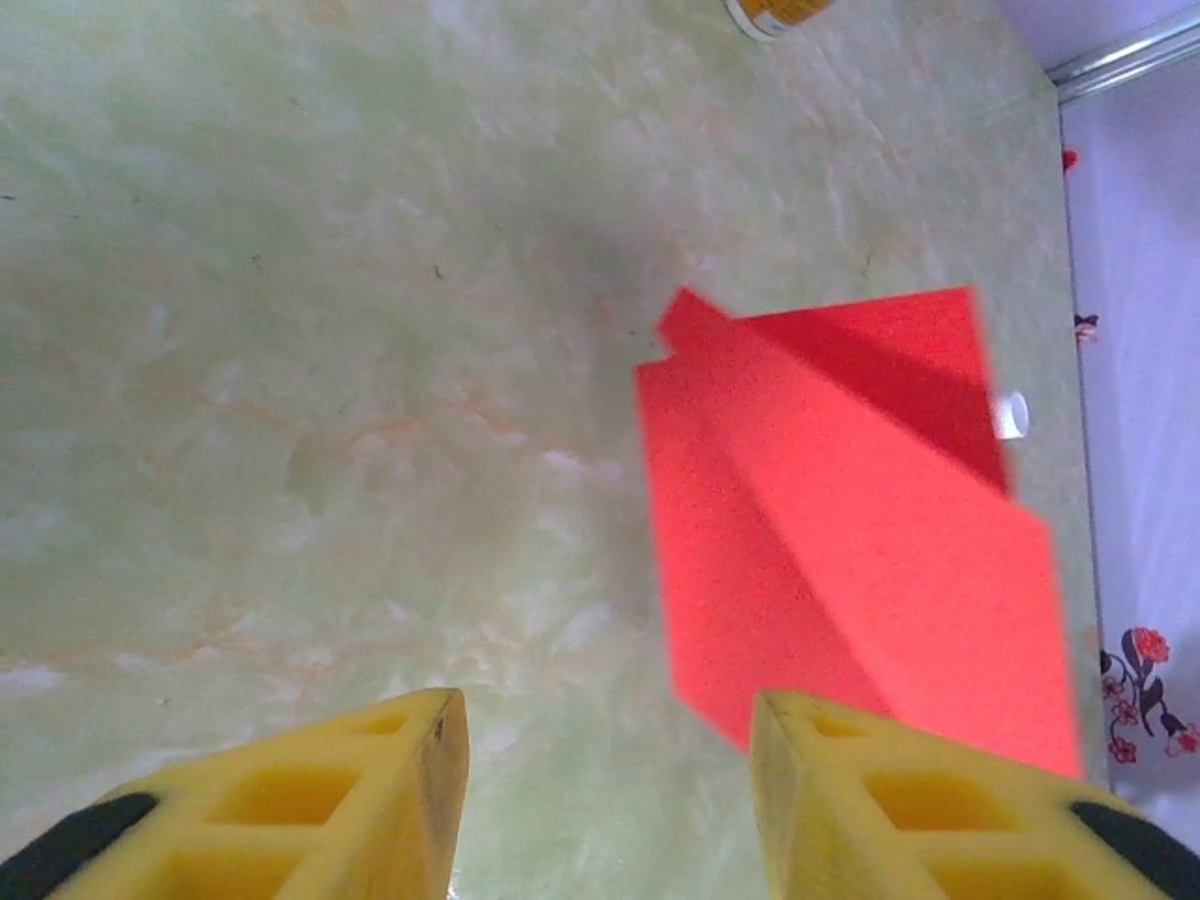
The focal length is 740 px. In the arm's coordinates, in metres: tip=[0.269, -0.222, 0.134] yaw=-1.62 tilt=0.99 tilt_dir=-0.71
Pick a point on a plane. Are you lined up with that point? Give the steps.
Plane: pixel (844, 544)
Where the gripper would land if lowered straight down: (279, 638)
Gap right in the image: about 0.098 m
Gap up in the image: about 0.026 m
Image right, in the arm's axes = (cos(yaw), sin(yaw)) = (cos(-1.62), sin(-1.62)) = (-0.049, -0.999)
Image up, in the arm's axes = (-sin(yaw), cos(yaw)) = (0.999, -0.049)
Move = gap right * image right + gap up * image up = 0.098 * (-0.049, -0.999) + 0.026 * (0.999, -0.049) = (0.021, -0.099) m
Target = tip + move = (0.269, -0.222) + (0.021, -0.099) = (0.290, -0.321) m
Distance to move = sqrt(0.021^2 + (-0.099)^2) = 0.101 m
Lined up (within 0.02 m)? 0.101 >= 0.02, so no
